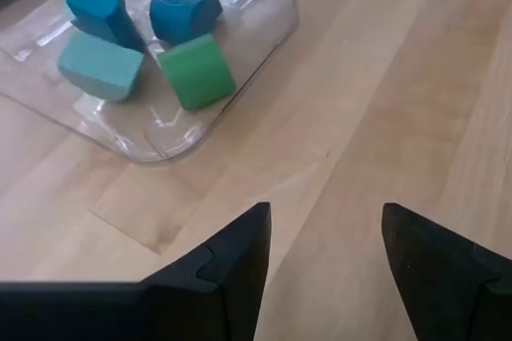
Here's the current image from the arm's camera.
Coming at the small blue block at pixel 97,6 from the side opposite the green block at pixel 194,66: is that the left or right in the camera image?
left
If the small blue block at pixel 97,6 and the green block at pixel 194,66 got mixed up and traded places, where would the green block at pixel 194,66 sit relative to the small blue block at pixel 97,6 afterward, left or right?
left
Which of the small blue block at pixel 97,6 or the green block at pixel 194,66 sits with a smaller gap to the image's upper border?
the small blue block
